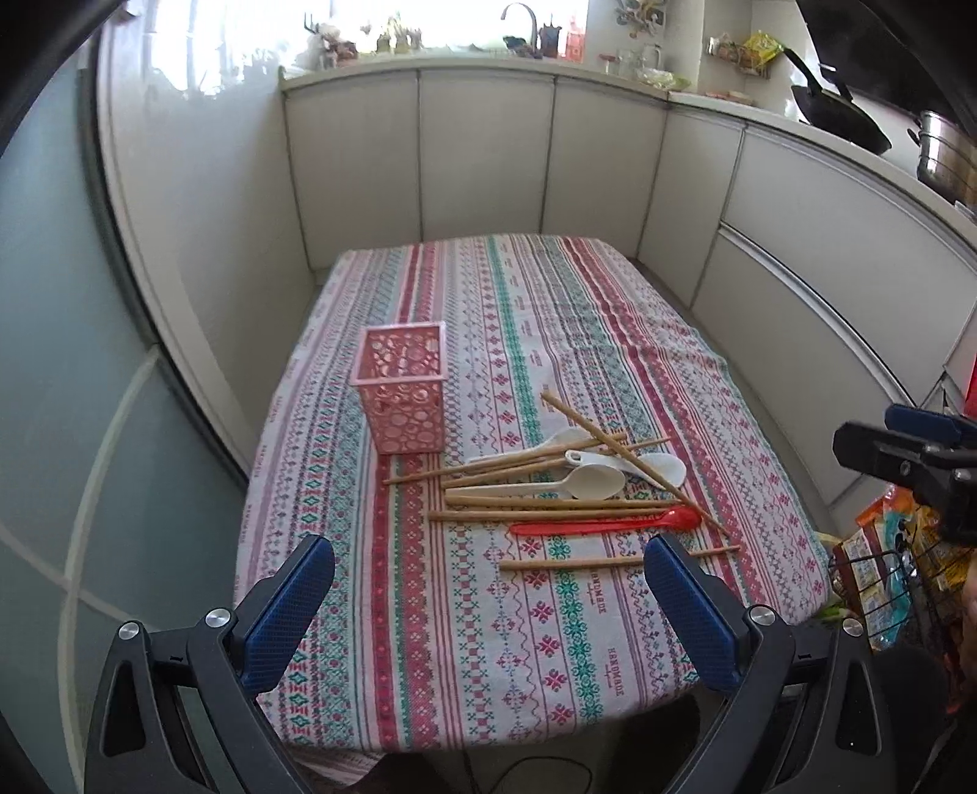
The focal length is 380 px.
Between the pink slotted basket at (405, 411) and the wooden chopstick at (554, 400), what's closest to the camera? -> the pink slotted basket
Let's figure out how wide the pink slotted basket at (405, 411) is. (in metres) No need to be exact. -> around 0.07 m
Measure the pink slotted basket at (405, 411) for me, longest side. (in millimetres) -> around 121 mm
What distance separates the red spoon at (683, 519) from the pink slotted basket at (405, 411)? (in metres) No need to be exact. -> around 0.28 m
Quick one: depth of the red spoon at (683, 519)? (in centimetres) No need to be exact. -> around 32 cm
